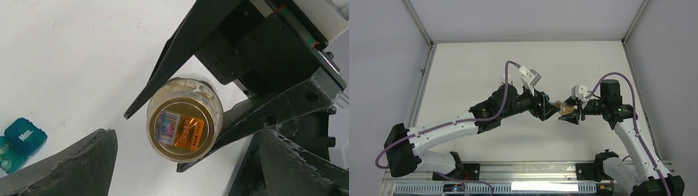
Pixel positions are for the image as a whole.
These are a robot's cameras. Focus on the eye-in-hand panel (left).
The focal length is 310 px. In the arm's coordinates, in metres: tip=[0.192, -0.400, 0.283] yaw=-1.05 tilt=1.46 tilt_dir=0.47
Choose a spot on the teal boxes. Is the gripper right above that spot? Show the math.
Teal boxes: pixel (25, 136)
Spot straight below the gripper: (162, 157)
Gap right in the picture ~ -0.088 m
Gap up in the picture ~ 0.080 m
Picture right, in the arm's axes = (cos(yaw), sin(yaw)) = (cos(-1.05), sin(-1.05)) = (0.498, -0.867)
Picture up, in the arm's axes = (-sin(yaw), cos(yaw)) = (0.867, 0.498)
Move = gap right * picture right + gap up * picture up = -0.088 * (0.498, -0.867) + 0.080 * (0.867, 0.498) = (0.026, 0.116) m
New position = tip + move = (0.192, -0.400) + (0.026, 0.116) = (0.218, -0.284) m
Length of the move = sqrt(0.026**2 + 0.116**2) = 0.119 m
Lined up (within 0.02 m)? 0.119 >= 0.02, so no
